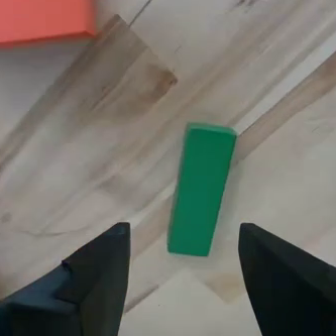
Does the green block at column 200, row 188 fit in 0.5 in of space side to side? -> no
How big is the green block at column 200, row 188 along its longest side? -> It's 3.1 in long.
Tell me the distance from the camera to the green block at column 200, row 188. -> The depth is 7.1 in.
